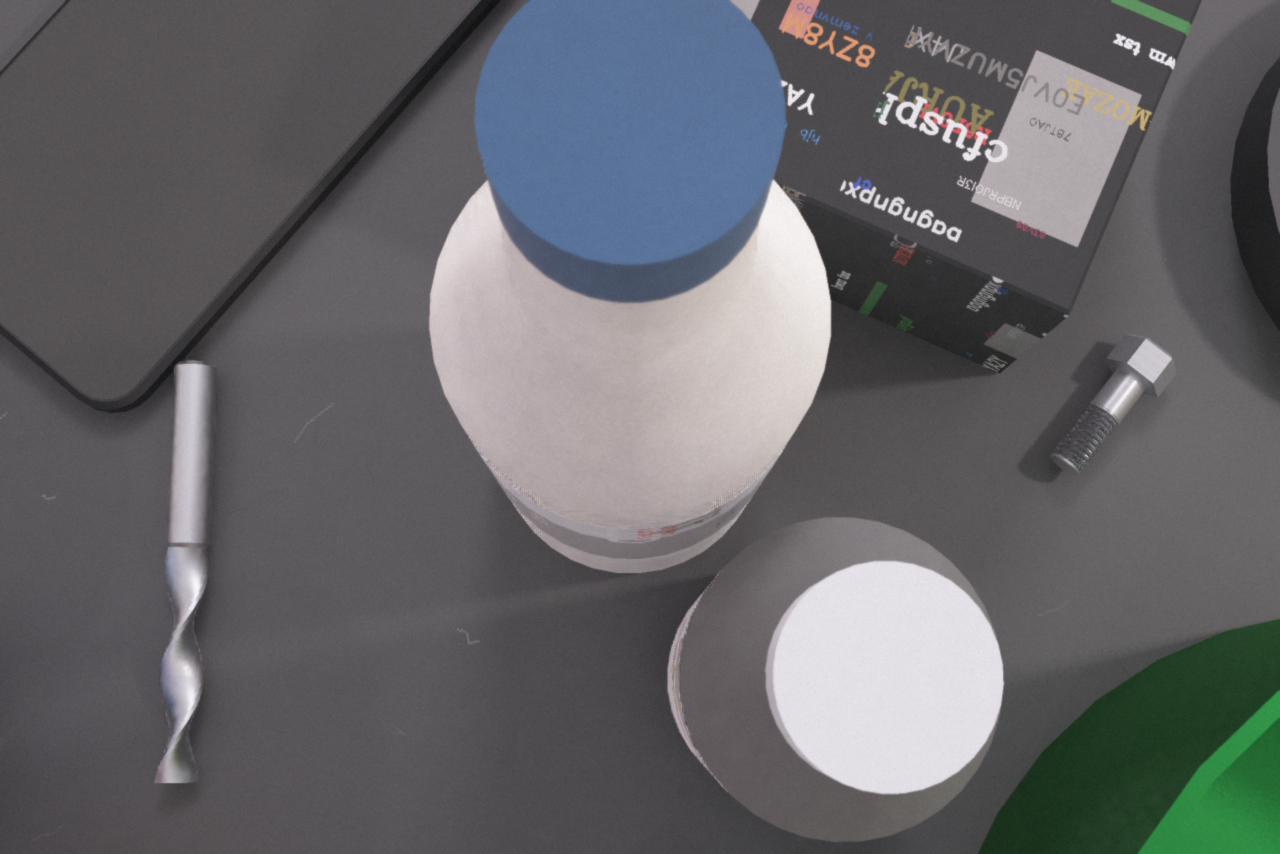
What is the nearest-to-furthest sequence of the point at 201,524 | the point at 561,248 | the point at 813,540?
the point at 561,248 → the point at 813,540 → the point at 201,524

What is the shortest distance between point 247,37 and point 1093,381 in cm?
21.0

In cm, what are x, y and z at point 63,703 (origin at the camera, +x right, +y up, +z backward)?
(-12.8, -6.2, -38.7)

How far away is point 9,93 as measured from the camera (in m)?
0.399

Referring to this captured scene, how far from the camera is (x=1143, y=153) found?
407mm

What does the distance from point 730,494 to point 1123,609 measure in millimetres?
158

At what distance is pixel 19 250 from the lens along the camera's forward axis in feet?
1.290

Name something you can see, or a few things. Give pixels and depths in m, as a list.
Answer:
- bolt (1115,398): 0.388 m

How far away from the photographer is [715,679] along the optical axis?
10.37 inches

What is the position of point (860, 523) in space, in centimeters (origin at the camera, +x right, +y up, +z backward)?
(3.5, -1.5, -27.7)

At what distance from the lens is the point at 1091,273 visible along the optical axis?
1.320 ft

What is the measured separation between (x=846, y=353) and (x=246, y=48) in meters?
0.155

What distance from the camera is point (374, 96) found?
39.9 centimetres

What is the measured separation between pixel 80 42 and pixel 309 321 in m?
0.083

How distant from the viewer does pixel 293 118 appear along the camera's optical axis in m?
0.398

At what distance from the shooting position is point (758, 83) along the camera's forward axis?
168mm

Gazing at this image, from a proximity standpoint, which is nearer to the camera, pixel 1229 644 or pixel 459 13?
pixel 1229 644

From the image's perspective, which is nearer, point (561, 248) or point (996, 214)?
point (561, 248)
